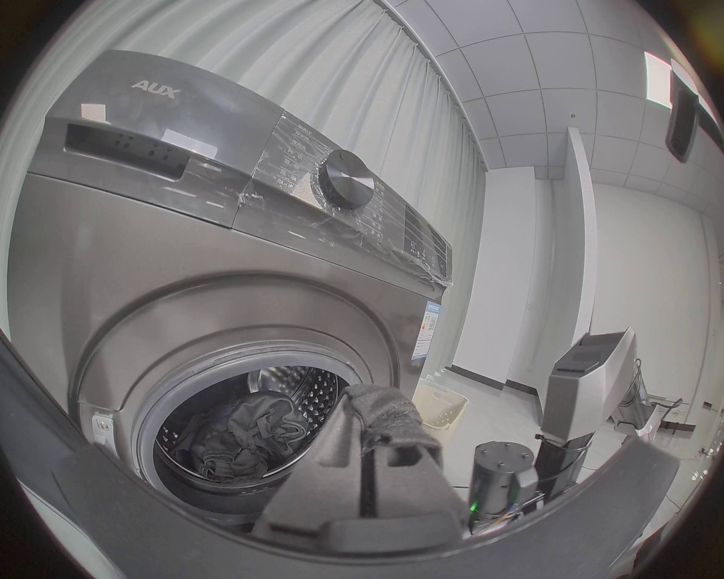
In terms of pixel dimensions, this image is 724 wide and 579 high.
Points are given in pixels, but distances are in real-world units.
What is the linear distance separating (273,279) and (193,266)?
0.220 ft

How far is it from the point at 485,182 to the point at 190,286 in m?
3.29

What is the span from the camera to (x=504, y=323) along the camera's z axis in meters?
1.96

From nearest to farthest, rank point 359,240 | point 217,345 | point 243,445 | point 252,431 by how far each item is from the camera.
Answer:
point 217,345
point 359,240
point 243,445
point 252,431

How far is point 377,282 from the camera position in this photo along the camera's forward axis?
0.790 feet

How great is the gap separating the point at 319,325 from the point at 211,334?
0.11 meters

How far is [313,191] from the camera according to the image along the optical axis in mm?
158

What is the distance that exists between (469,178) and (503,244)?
0.92 m

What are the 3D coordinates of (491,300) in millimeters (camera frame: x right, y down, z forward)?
(1573, 152, 2102)

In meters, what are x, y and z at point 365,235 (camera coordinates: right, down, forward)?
(0.004, -0.056, 0.204)

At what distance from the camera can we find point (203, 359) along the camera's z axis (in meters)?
0.13

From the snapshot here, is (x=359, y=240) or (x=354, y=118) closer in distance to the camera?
(x=359, y=240)

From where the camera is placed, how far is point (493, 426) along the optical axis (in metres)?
1.07

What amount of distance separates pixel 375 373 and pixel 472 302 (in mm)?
2378

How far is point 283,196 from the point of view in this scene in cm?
14.1

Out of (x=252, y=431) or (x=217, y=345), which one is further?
(x=252, y=431)

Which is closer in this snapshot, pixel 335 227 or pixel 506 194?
pixel 335 227

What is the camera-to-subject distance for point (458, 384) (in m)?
1.88

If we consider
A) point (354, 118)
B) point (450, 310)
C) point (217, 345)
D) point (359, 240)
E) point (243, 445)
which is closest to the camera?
point (217, 345)

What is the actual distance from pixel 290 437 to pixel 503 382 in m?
2.44

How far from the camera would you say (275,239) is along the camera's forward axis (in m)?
0.15

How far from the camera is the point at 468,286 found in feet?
7.17

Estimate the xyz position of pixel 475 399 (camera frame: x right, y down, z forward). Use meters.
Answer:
(1.065, 1.050, 1.520)
